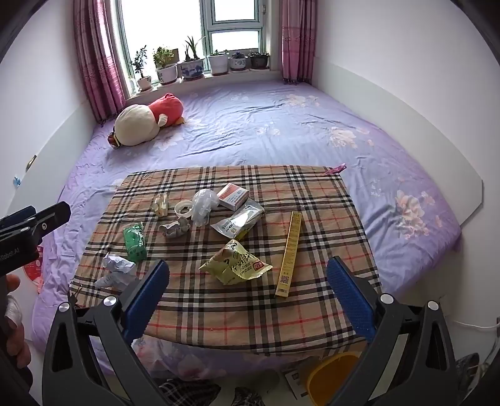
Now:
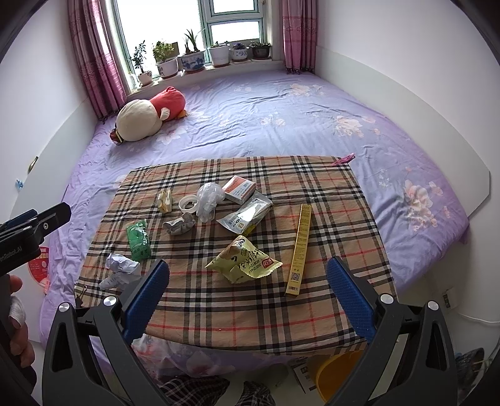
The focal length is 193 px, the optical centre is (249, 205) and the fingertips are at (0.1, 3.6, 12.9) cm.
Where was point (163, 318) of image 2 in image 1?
[156, 317]
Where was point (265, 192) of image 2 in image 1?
[258, 199]
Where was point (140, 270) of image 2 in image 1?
[136, 271]
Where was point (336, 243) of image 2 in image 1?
[325, 249]
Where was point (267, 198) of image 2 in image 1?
[259, 205]
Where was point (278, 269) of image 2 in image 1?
[268, 273]
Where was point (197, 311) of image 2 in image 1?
[190, 311]
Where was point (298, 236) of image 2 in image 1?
[288, 242]
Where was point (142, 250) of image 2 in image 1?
[138, 251]
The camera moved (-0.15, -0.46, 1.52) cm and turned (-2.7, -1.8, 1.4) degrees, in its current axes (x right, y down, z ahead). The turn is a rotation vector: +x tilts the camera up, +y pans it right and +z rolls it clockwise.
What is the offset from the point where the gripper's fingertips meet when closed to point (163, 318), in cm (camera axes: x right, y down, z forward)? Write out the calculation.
Match in image 1: (156, 317)
Lens distortion: too large to triangulate
Estimated depth ≈ 22.0 cm
Right of the camera ≈ -12.3 cm
Down from the camera ≈ 16.2 cm
From the fingertips = (right, down, depth) - fingertips = (-12.3, 16.2, 22.0) - (0.1, 3.6, 12.9) = (-12.4, 12.6, 9.1) cm
Between the fingers? no
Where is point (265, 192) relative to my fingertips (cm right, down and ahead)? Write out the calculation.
Match in image 1: (258, 199)
Lens distortion: small
With the camera's turn undone = (258, 199) rotated by (2.7, 1.8, -1.4) degrees = (264, 190)
Parallax in y = 190 - 192 = -2 px, too small to triangulate
Estimated depth ≈ 36.4 cm
Right of the camera = (x - centre x) * depth / focal length = (265 - 249) * 36.4 / 193 = 3.0 cm
Down from the camera = (y - centre y) * depth / focal length = (192 - 205) * 36.4 / 193 = -2.5 cm
From the fingertips = (right, down, depth) - fingertips = (3.0, -2.5, 36.4) - (0.1, 3.6, 12.9) = (2.9, -6.1, 23.5) cm
Between the fingers? no
